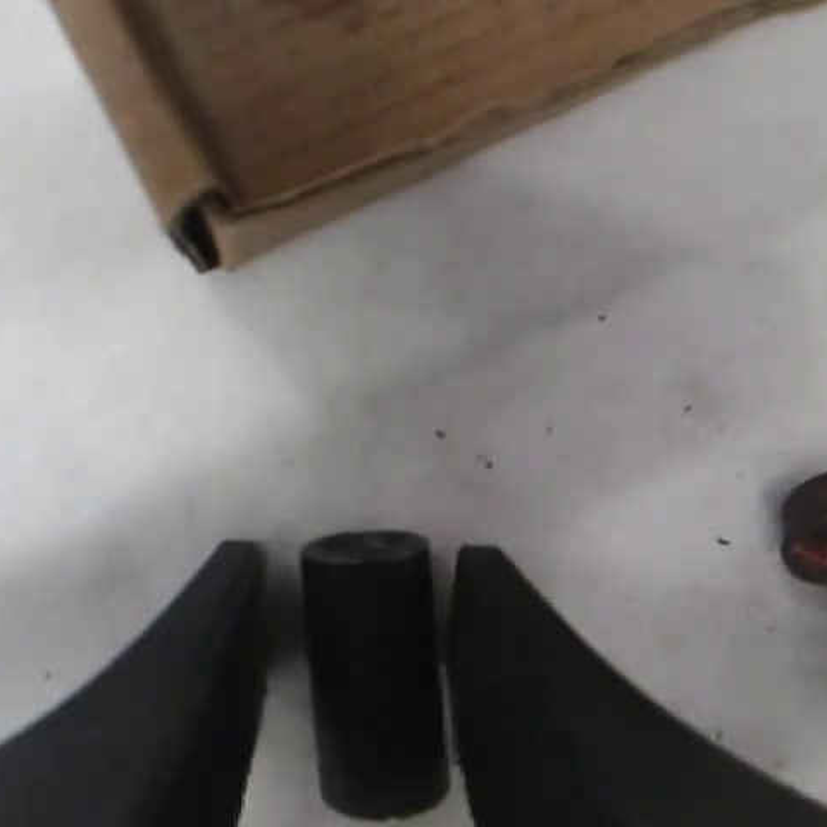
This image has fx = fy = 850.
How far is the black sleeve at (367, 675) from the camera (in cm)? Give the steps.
Real size ≈ 1.6 cm
Edge pixels: (311, 680), (438, 670)
Apparent size = √((438 - 311)² + (680 - 670)²) = 127 px
Distance = focal length · real size / apparent size = 850 · 1.6 / 127 = 10.7 cm
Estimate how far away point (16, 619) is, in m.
0.126
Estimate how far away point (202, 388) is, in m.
0.128
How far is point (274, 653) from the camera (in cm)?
12.9
